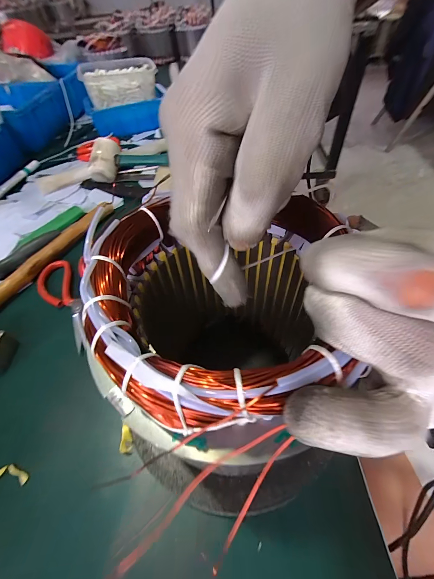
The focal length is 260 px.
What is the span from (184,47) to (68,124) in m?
0.70

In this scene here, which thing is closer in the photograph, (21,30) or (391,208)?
(21,30)

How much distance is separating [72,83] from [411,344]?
34.62 inches

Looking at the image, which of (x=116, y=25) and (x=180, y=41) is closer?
(x=116, y=25)

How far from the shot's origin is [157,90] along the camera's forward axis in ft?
2.10

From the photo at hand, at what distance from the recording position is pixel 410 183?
167.1cm

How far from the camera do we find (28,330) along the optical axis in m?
0.31

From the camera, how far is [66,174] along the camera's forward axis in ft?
1.60

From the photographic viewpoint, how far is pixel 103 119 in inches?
22.39

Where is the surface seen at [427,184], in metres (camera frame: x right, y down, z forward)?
(1.362, -0.677, 1.687)

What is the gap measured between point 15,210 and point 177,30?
38.66 inches

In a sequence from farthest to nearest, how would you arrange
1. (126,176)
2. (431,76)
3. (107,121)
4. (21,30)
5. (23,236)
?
(431,76) → (21,30) → (107,121) → (126,176) → (23,236)

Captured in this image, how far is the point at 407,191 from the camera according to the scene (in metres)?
1.65

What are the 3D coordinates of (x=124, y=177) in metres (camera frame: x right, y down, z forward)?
(-0.182, -0.221, 0.513)

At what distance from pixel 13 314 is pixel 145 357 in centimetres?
32.2

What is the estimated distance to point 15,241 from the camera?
39.1cm

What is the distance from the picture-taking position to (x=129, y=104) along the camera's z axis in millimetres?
575

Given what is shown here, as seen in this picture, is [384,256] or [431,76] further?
[431,76]

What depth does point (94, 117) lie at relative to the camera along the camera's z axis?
565mm

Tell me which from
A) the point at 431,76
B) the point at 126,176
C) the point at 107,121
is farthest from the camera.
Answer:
the point at 431,76

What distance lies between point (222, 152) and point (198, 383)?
83mm

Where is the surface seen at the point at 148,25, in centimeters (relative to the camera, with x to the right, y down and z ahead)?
(-24.8, -95.8, 94.6)

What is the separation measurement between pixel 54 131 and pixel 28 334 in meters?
0.55
